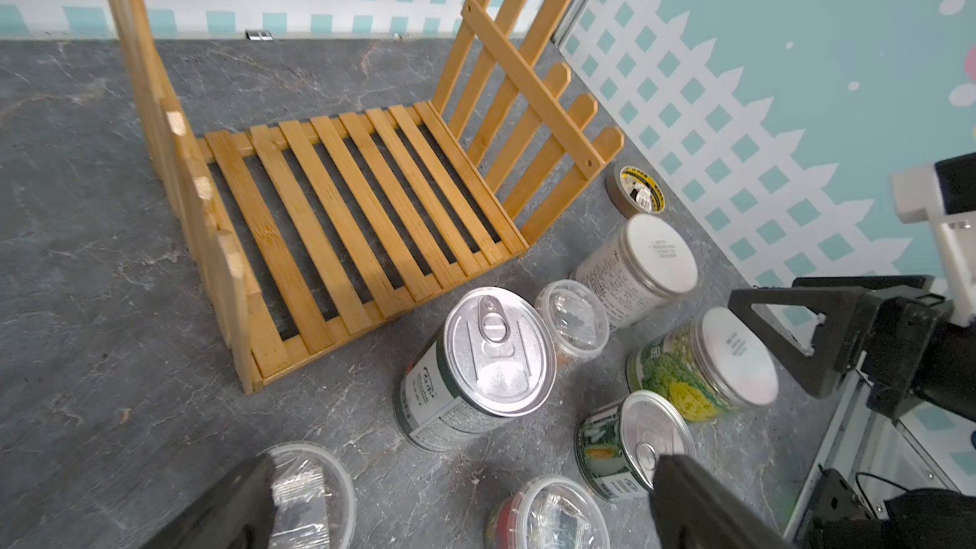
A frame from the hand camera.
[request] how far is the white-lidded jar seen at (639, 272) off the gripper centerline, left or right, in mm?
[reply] 165 mm to the right
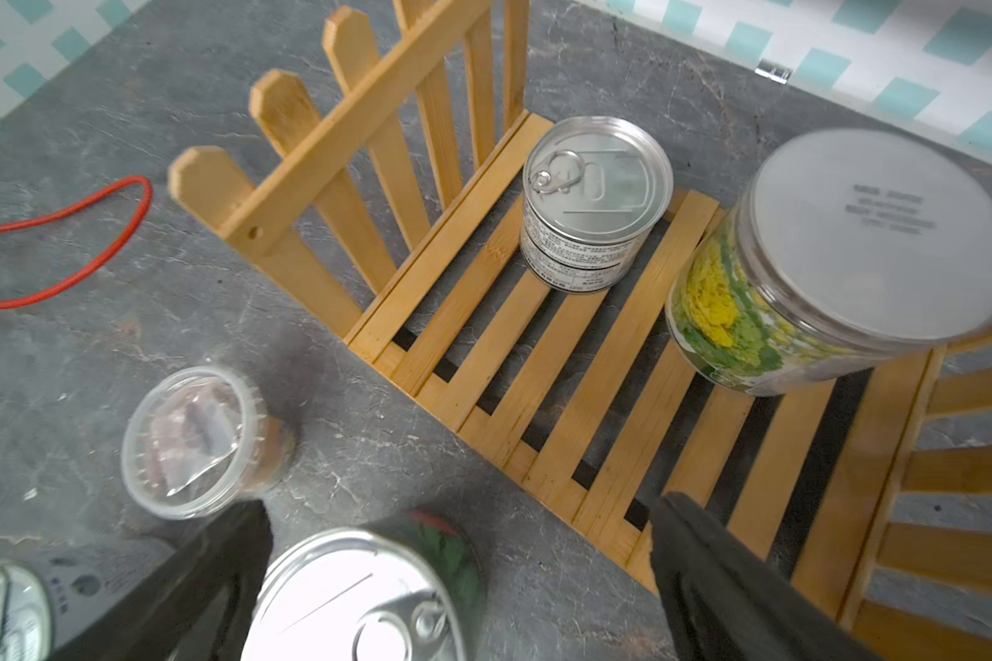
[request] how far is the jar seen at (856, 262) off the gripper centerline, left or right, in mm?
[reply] 144 mm to the right
